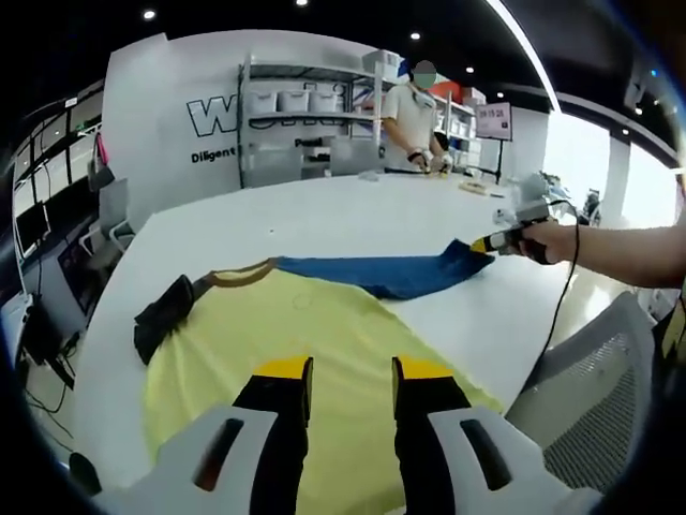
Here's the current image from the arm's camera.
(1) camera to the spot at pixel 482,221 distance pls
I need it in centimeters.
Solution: 69.1
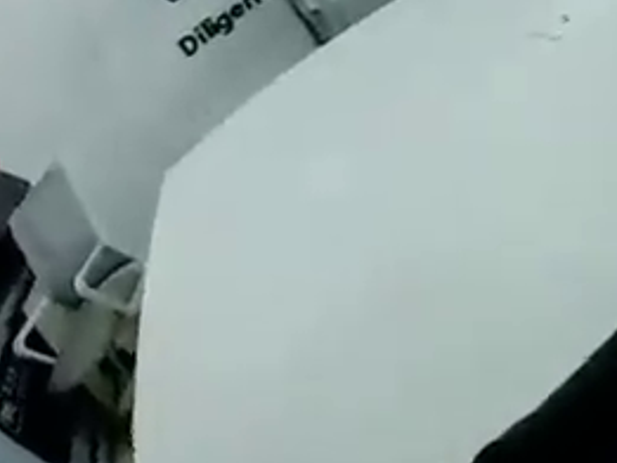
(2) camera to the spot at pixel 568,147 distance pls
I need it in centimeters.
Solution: 25.2
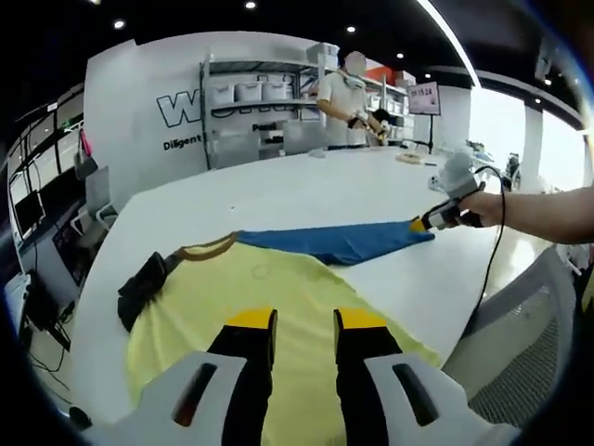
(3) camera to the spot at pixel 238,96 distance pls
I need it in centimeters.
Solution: 184.4
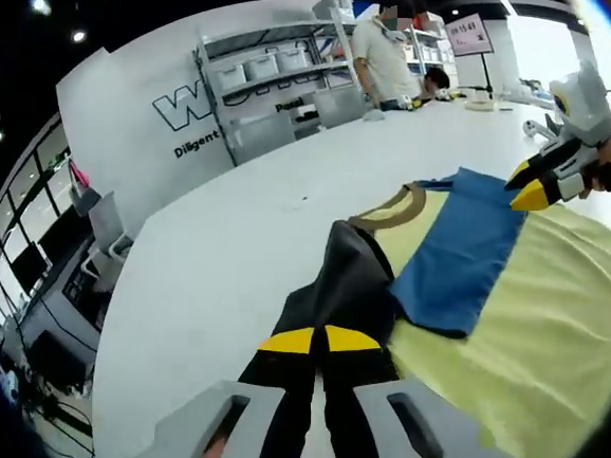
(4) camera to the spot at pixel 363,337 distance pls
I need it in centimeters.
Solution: 9.1
